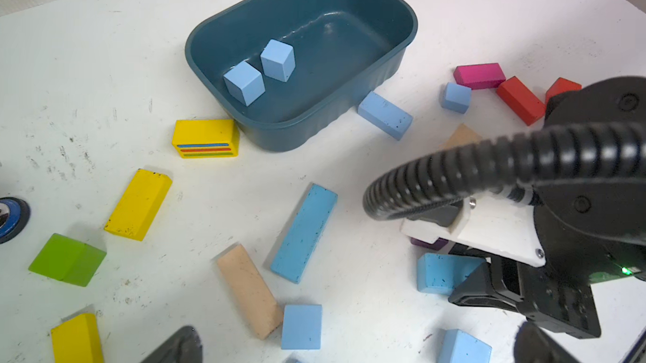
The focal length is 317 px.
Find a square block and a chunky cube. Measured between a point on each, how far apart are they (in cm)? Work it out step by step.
Square block: at (301, 327), depth: about 24.8 cm
Chunky cube: at (464, 357), depth: about 24.8 cm
Gap across the image: about 13.0 cm
Depth gap = 24.8 - 24.8 = 0.0 cm
Distance = sqrt(gap across the image^2 + depth gap^2) = sqrt(13.0^2 + 0.0^2) = 13.0 cm
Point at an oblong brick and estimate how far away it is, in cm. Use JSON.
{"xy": [385, 114], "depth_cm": 36.9}
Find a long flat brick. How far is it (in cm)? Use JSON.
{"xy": [302, 232], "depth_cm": 29.8}
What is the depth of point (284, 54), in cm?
37.3
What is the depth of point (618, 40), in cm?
49.2
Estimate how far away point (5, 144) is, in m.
0.326
